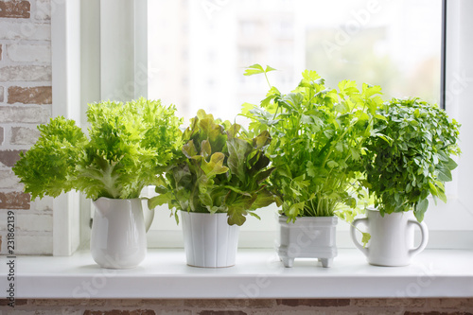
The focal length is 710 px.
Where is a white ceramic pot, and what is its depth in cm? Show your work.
Position in the image: (391, 237)
Opposite edges: (351, 235), (427, 240)
Apparent size = sqrt((427 - 351)^2 + (240 - 235)^2) = 76 px
Actual size ≈ 12.4 cm
Distance from the camera = focal length * actual size / apparent size = 710 * 12.4 / 76 = 115.8 cm
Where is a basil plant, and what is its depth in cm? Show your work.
Position in the image: (410, 156)
Opposite edges: (395, 211), (424, 101)
Apparent size = sqrt((424 - 395)^2 + (211 - 101)^2) = 114 px
Actual size ≈ 17.9 cm
Distance from the camera = focal length * actual size / apparent size = 710 * 17.9 / 114 = 111.5 cm
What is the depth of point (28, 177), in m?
1.072
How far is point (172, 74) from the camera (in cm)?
133.0
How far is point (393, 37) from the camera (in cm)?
135.3
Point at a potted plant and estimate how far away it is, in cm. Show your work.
Position in the image: (313, 157)
Opposite edges: (309, 255), (317, 74)
Apparent size = sqrt((317 - 309)^2 + (255 - 74)^2) = 181 px
Actual size ≈ 28.6 cm
Distance from the camera = focal length * actual size / apparent size = 710 * 28.6 / 181 = 112.2 cm
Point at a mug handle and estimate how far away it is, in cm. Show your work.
Position in the image: (355, 236)
Opposite edges: (356, 218), (366, 255)
Apparent size = sqrt((366 - 356)^2 + (255 - 218)^2) = 38 px
Actual size ≈ 6.4 cm
Distance from the camera = focal length * actual size / apparent size = 710 * 6.4 / 38 = 119.6 cm
